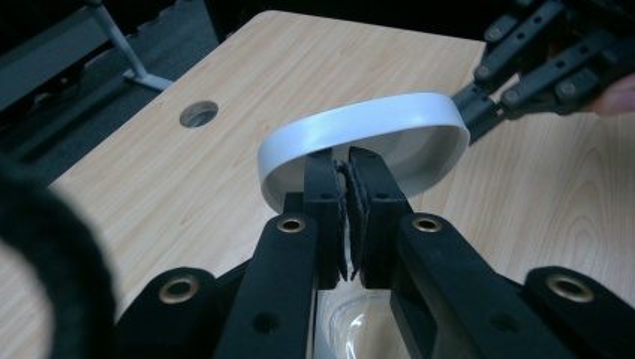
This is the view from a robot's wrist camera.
Operator: What margin of depth does pixel (279, 106) have over pixel (560, 172) (metres)? A rough figure will do.
Robot: About 0.11 m
Operator: What's the range from the camera to pixel (50, 83) (metres)? A rough figure will do.
Robot: About 1.67 m
Operator: Could you estimate how far pixel (515, 48) is from the camera (metres)? A rough figure will do.
Robot: About 0.20 m
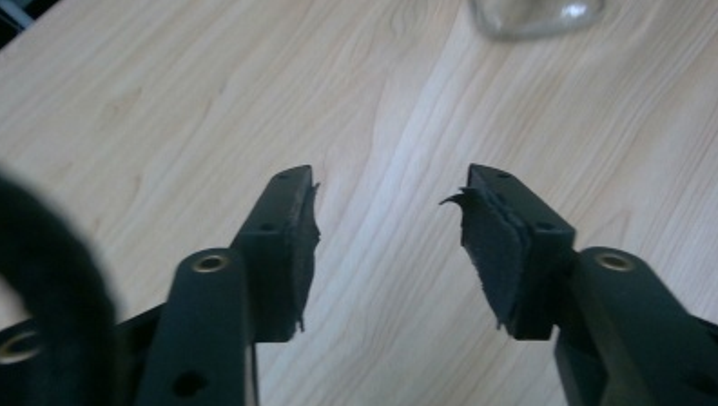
Operator: What margin of depth does pixel (570, 73) have over pixel (309, 386) (metres)? A rough figure will do.
Robot: About 0.04 m
Operator: What's the range from the camera to pixel (176, 98) (metres)? A rough figure will do.
Robot: About 0.26 m
Operator: Could you estimate how far pixel (349, 151) is from the camera (metres)? A rough figure will do.
Robot: About 0.21 m
